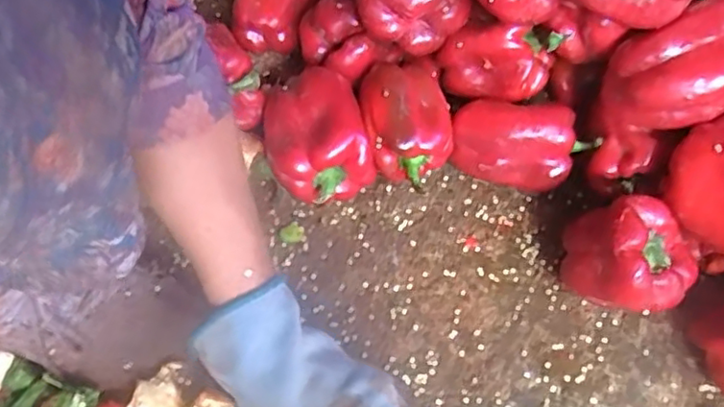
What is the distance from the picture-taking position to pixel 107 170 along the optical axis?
179 mm

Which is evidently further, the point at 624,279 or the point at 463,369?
the point at 463,369

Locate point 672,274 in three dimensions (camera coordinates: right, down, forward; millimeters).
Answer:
(200, 45, 406)

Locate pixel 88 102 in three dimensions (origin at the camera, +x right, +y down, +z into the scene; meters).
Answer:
(-0.067, -0.025, 0.154)

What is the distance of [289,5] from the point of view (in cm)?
51.7

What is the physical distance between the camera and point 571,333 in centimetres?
45.1

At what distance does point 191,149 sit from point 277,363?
0.393 ft

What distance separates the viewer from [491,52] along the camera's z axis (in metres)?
0.45

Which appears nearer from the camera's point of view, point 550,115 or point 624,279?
point 624,279

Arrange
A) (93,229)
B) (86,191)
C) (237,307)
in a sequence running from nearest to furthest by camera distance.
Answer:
(86,191) < (93,229) < (237,307)

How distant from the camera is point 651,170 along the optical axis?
434 millimetres

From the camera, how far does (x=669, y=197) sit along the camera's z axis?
16.05 inches

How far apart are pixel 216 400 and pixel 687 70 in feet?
1.14

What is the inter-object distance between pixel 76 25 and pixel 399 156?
1.105 feet

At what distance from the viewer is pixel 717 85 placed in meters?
0.38

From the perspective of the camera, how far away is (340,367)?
1.121ft

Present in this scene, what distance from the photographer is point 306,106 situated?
1.481 ft

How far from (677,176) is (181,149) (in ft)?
1.00

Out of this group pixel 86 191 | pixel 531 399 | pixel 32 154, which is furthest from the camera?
pixel 531 399

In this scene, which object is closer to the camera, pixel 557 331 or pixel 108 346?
pixel 108 346

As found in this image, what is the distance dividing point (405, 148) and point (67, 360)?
0.26m

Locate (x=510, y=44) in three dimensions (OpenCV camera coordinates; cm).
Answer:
(10.4, -11.2, 44.3)

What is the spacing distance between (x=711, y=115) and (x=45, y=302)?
429 millimetres
